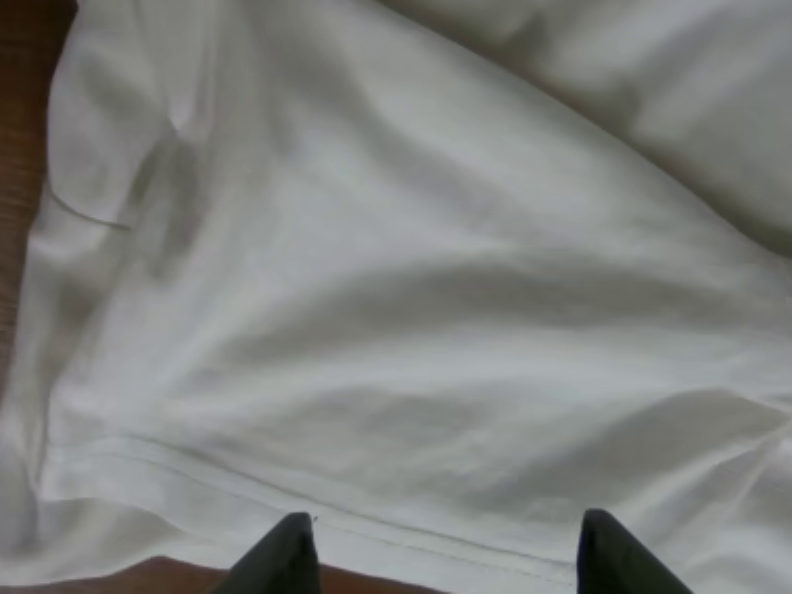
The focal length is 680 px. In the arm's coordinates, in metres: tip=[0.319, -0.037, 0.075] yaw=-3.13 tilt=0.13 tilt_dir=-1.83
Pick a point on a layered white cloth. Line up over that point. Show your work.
Layered white cloth: pixel (398, 316)
Going straight down, the gripper lands at: (440, 329)
Gap right in the image ≈ -0.010 m
Gap up in the image ≈ 0.004 m
Image right, in the arm's axes = (cos(yaw), sin(yaw)) = (cos(-3.13), sin(-3.13)) = (-1.000, -0.012)
Image up, in the arm's axes = (-sin(yaw), cos(yaw)) = (0.012, -1.000)
Move = gap right × image right + gap up × image up = -0.010 × (-1.000, -0.012) + 0.004 × (0.012, -1.000) = (0.010, -0.004) m
Target = tip + move = (0.319, -0.037) + (0.010, -0.004) = (0.329, -0.041) m
Length of the move = √(0.010² + (-0.004)²) = 0.011 m
Already lined up (within 0.02 m)? 0.011 < 0.02, so yes
